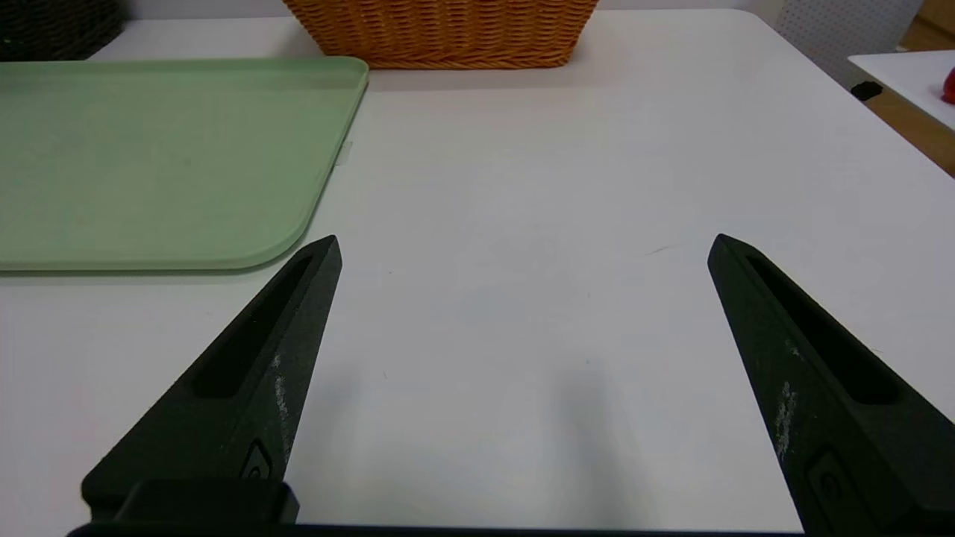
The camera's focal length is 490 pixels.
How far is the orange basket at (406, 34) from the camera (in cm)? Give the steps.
Actual size ≈ 23.4 cm
Edge pixels: (310, 34), (579, 34)
Apparent size = 579 - 310 = 269 px
Depth = focal length · actual size / apparent size = 490 · 23.4 / 269 = 42.6 cm
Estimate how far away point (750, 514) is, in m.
0.163
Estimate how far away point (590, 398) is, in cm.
19.7
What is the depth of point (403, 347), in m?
0.217
